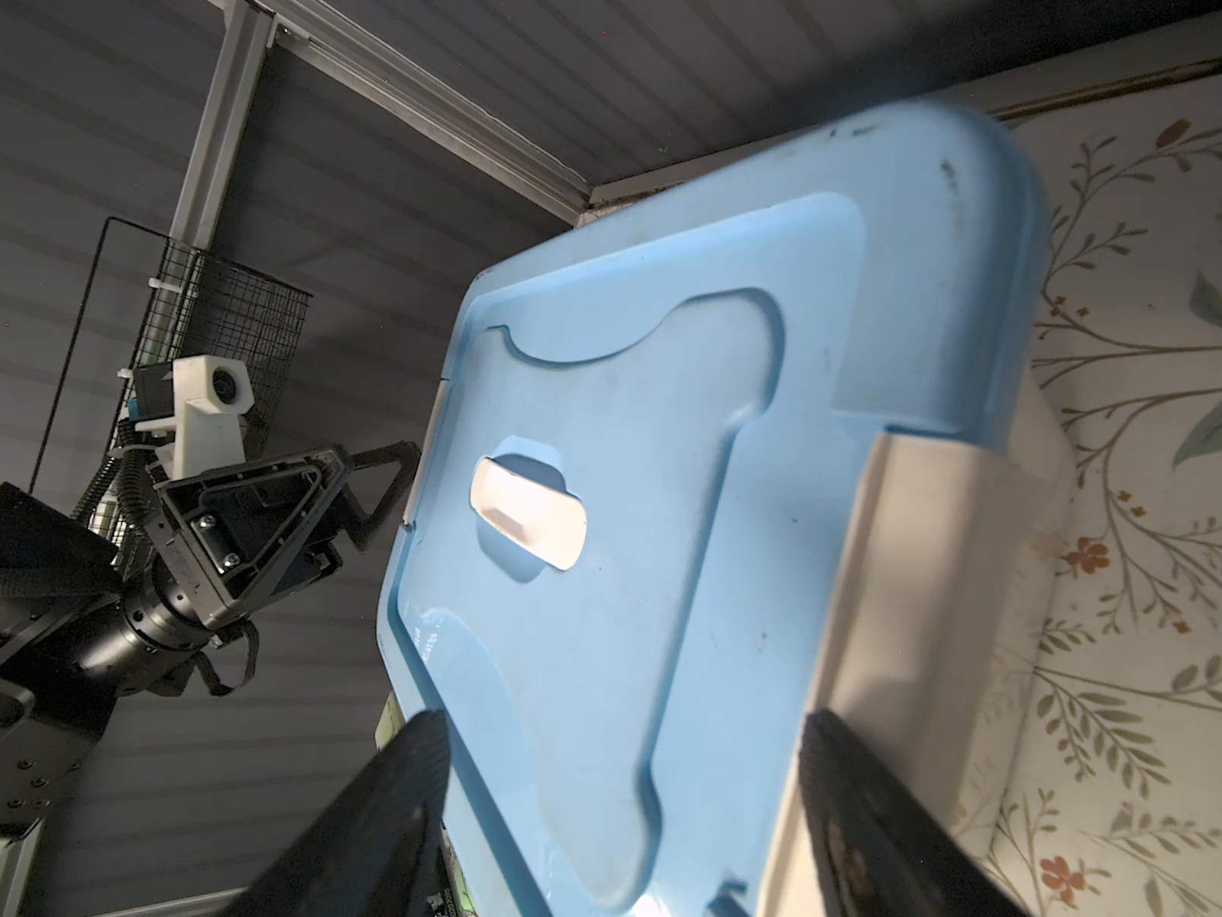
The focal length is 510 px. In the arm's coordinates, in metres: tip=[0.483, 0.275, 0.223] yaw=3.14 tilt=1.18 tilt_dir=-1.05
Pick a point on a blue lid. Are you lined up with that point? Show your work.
Blue lid: at (685, 364)
Where the gripper would land, going straight down: (727, 735)
Gap right in the picture ≈ -0.001 m
Gap up in the picture ≈ 0.090 m
Picture right, in the arm's axes = (cos(yaw), sin(yaw)) = (cos(3.14), sin(3.14)) = (-1.000, 0.002)
Picture up, in the arm's axes = (-sin(yaw), cos(yaw)) = (-0.002, -1.000)
Move = gap right · picture right + gap up · picture up = -0.001 · (-1.000, 0.002) + 0.090 · (-0.002, -1.000) = (0.001, -0.090) m
Target = tip + move = (0.483, 0.275) + (0.001, -0.090) = (0.484, 0.185) m
Length of the move = √(0.001² + (-0.090)²) = 0.090 m
Lined up (within 0.02 m)? 0.090 ≥ 0.02, so no
